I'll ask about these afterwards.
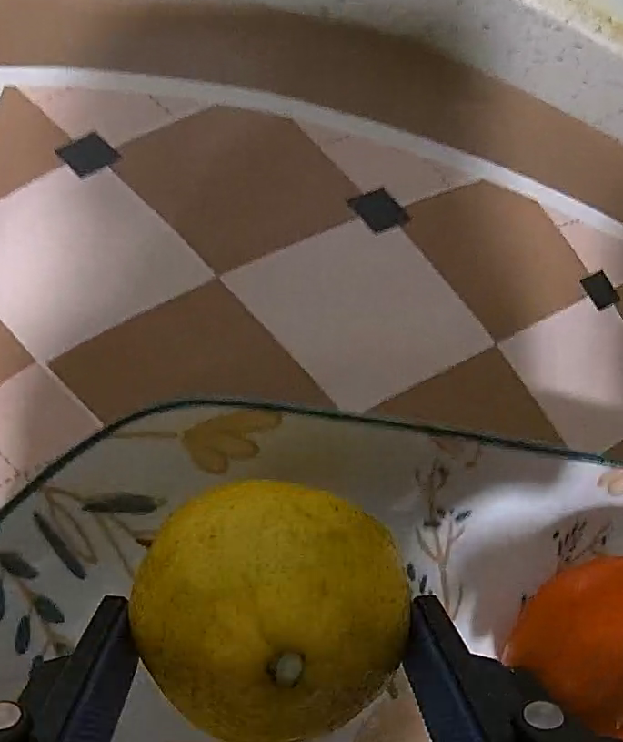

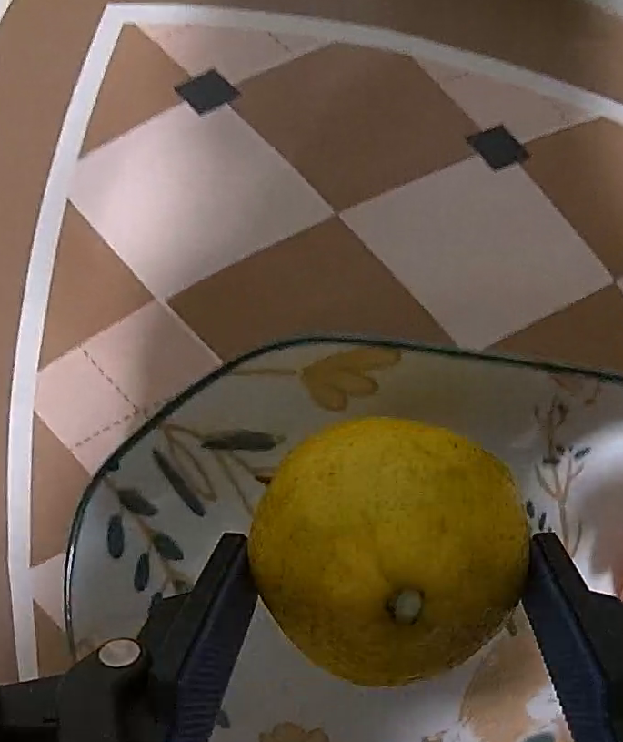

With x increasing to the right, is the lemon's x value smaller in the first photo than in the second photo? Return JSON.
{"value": "yes"}

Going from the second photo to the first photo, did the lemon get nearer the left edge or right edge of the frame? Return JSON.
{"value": "left edge"}

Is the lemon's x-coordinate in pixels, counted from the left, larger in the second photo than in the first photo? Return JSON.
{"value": "yes"}

